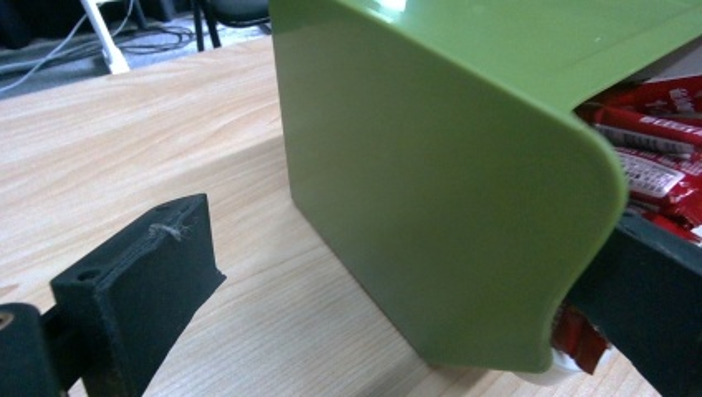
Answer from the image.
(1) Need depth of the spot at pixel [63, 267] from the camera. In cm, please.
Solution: 18.5cm.
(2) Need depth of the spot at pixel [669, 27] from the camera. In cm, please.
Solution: 9.8cm.
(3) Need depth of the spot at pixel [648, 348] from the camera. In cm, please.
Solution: 6.2cm.
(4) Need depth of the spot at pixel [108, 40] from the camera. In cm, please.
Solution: 141.6cm.
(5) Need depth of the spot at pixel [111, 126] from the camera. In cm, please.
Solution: 26.4cm.
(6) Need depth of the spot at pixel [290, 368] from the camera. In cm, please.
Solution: 15.6cm.
